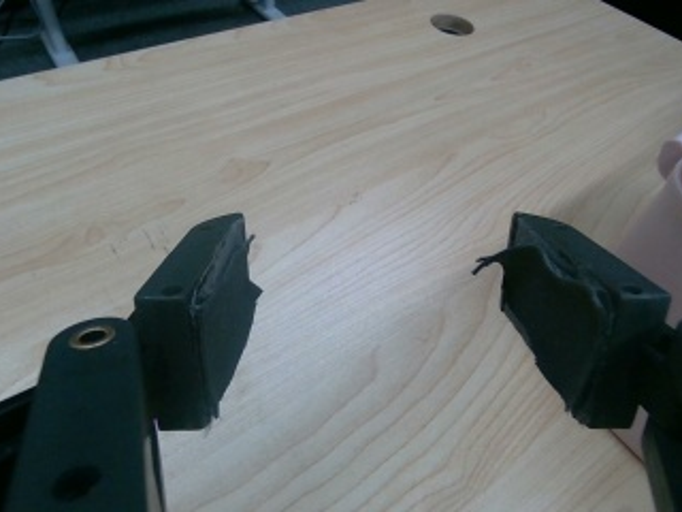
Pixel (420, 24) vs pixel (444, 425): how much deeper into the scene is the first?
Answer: 0.268 m
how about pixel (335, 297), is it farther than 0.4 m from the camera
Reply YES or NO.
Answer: NO
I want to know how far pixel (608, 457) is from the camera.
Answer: 0.230 m
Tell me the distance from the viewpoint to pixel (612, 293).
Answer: 0.074 m
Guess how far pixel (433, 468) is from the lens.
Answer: 0.218 m
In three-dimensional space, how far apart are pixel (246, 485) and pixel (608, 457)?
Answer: 0.178 m
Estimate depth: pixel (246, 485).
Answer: 0.205 m
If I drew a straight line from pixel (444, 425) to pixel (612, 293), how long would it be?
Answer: 0.177 m
